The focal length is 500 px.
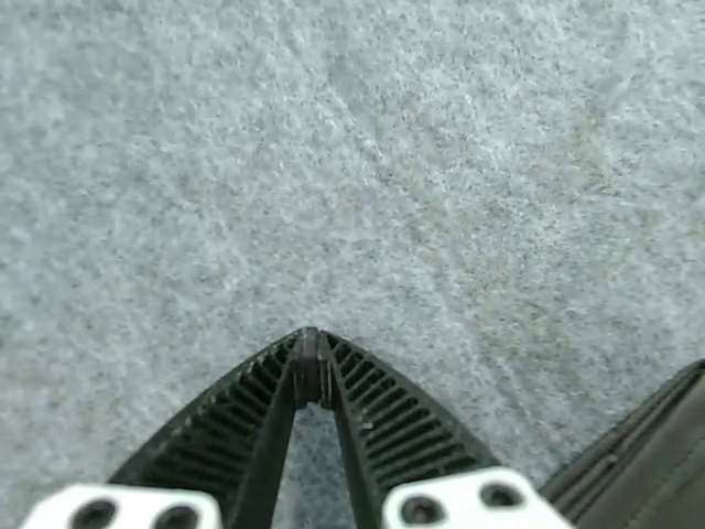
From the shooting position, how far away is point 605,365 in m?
0.142

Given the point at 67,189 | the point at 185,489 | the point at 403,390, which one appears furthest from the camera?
the point at 67,189

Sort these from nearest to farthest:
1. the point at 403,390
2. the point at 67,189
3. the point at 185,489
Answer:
the point at 185,489 → the point at 403,390 → the point at 67,189

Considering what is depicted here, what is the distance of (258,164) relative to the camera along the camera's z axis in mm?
137

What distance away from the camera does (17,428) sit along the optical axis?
124mm

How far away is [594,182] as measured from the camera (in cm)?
14.7

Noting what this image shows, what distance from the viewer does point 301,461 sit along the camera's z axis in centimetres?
13.0

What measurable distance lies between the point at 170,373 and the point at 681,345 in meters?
0.143

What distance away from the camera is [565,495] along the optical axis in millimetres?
135

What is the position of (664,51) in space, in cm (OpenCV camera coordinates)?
(9.9, -6.4, 15.4)

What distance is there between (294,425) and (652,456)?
10.0 centimetres

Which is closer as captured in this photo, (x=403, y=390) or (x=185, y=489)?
(x=185, y=489)

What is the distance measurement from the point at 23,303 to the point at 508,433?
131 mm

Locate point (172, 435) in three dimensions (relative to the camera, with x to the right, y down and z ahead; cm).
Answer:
(-3.0, 3.1, 8.8)

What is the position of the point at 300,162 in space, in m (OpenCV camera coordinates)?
(-0.011, -0.027, 0.138)

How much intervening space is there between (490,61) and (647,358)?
0.317 feet

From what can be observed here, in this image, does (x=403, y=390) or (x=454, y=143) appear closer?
(x=403, y=390)

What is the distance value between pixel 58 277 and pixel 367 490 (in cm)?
9.6

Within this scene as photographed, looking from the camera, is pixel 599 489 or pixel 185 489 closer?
pixel 185 489

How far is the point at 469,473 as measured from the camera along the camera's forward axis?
78 millimetres

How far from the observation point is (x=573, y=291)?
143 millimetres

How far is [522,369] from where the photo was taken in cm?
13.9
